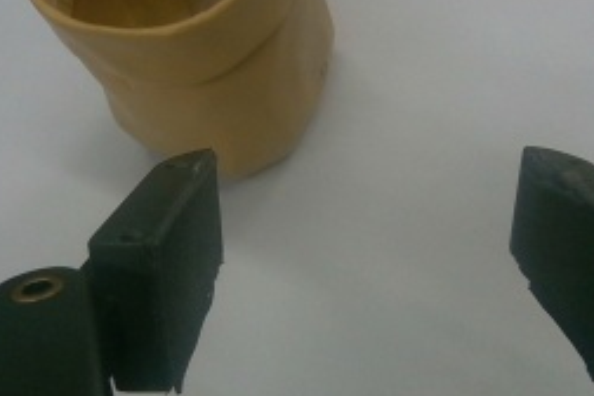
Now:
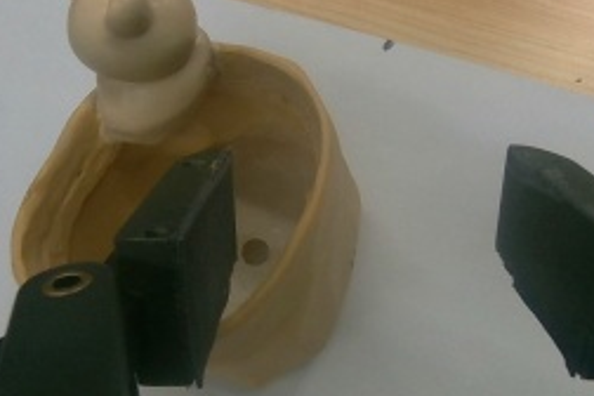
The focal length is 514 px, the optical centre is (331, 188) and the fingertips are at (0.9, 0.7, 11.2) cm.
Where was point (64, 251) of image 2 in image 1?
[70, 4]
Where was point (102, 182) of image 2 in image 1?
out of view
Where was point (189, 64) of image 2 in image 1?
out of view
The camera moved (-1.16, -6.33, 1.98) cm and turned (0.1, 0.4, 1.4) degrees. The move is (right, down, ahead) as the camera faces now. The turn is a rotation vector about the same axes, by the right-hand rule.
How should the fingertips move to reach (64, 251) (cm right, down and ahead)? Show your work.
Same point in image 1: (70, 4)
Lens distortion: small
Corrected for the turn = (70, 4) rotated by (-0.1, -0.4, -1.4) degrees = (61, 11)
Parallax in y = 11 - 251 = -240 px
Pixels from centre = 11 - 188 = -177 px
Depth = (focal length * move down - pixels from centre * move ahead) / parallax = (514 * (-6.33) - (-177) * 1.98) / (-240) = (-3253.62 - (-350.46)) / (-240) = -2903.16 / (-240) = 12.1 cm
Right of the camera = (x - centre x) * depth / focal length = (64 - 331) * 12.1 / 514 = -6.3 cm
Down from the camera = (y - centre y) * depth / focal length = (251 - 188) * 12.1 / 514 = 1.5 cm
Offset = (right, down, depth) - fingertips = (-6.3, 1.5, 12.1) - (0.9, 0.7, 11.2) = (-7.2, 0.8, 0.9) cm
Between the fingers? no
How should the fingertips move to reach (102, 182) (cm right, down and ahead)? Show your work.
Same point in image 1: out of view, so can't triangulate
Depth: about 13.1 cm
Right of the camera = (x - centre x) * depth / focal length = (102 - 331) * 13.1 / 514 = -5.8 cm
Down from the camera = (y - centre y) * depth / focal length = (182 - 188) * 13.1 / 514 = -0.2 cm
Offset = (right, down, depth) - fingertips = (-5.8, -0.2, 13.1) - (0.9, 0.7, 11.2) = (-6.7, -0.9, 1.9) cm
Between the fingers? no
